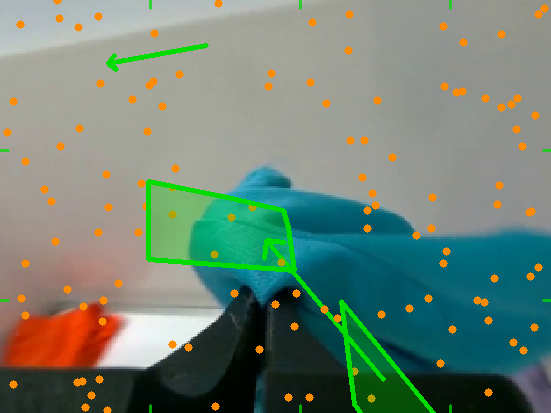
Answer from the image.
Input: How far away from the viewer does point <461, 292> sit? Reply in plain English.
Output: Point <461, 292> is at a depth of 168 mm.
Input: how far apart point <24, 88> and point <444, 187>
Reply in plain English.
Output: Going straight from point <24, 88> to point <444, 187> covers 597 mm.
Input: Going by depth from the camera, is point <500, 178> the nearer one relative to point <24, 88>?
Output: yes
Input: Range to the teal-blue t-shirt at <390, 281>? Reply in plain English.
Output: The distance from the camera to the teal-blue t-shirt at <390, 281> is 155 mm.
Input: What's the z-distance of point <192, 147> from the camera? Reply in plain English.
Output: By my estimate, point <192, 147> is 659 mm from the camera.
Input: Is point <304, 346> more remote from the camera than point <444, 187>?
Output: no
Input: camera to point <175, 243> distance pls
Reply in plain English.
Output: Point <175, 243> lies at roughly 826 mm from the camera.
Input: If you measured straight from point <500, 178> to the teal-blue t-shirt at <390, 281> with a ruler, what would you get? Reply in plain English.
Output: The vector from point <500, 178> to the teal-blue t-shirt at <390, 281> has a length of 483 mm.
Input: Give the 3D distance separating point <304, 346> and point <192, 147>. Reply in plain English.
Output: Measured point to point, point <304, 346> and point <192, 147> are 593 mm apart.
